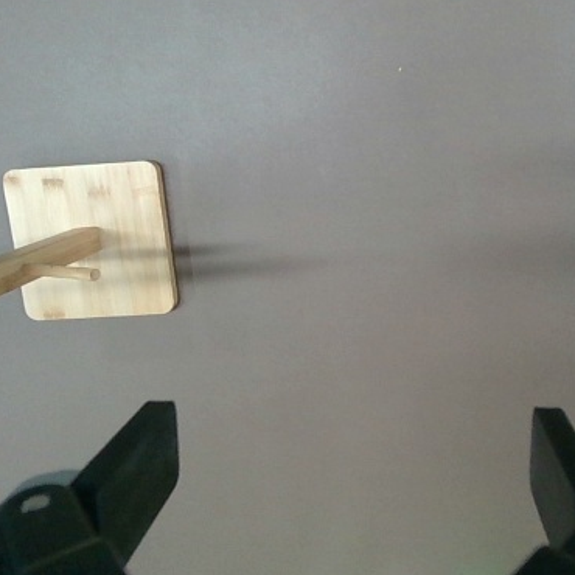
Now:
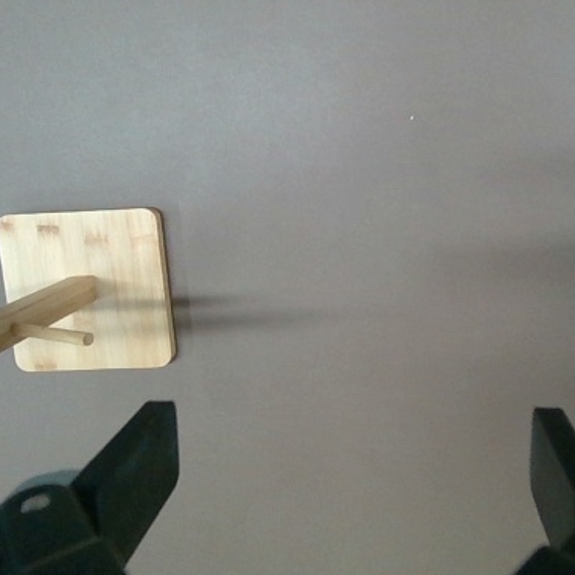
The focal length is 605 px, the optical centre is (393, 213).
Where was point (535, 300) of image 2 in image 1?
[521, 245]
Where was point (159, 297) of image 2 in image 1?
[160, 246]
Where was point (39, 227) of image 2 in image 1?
[44, 181]
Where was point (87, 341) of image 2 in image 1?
[95, 277]
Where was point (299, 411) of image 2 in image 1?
[296, 354]
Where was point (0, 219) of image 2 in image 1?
[7, 174]
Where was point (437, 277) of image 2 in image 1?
[427, 224]
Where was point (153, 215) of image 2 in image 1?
[153, 167]
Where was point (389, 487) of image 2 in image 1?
[383, 426]
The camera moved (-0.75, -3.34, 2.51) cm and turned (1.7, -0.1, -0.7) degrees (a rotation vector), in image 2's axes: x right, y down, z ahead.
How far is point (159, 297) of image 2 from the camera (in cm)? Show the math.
Same point in image 1: (160, 246)
Lens distortion: small
Without the rotation = (160, 246) rotated by (-1.7, 0.1, 0.7) degrees = (160, 261)
Disparity in y = 261 - 297 = -36 px
Pixels from centre = 261 - 213 = 48 px
Depth = (focal length · move down - pixels from centre · move ahead) / disparity = (605 · (-3.34) - 48 · 2.51) / (-36) = (-2020.7 - 120.48) / (-36) = -2141.18 / (-36) = 59.5 cm
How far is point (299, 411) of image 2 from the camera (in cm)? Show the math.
Same point in image 1: (296, 354)
Lens distortion: small
Without the rotation = (296, 354) rotated by (-1.7, 0.1, 0.7) degrees = (295, 372)
Disparity in y = 372 - 411 = -39 px
Pixels from centre = 372 - 213 = 159 px
Depth = (focal length · move down - pixels from centre · move ahead) / disparity = (605 · (-3.34) - 159 · 2.51) / (-39) = (-2020.7 - 399.09) / (-39) = -2419.79 / (-39) = 62.0 cm
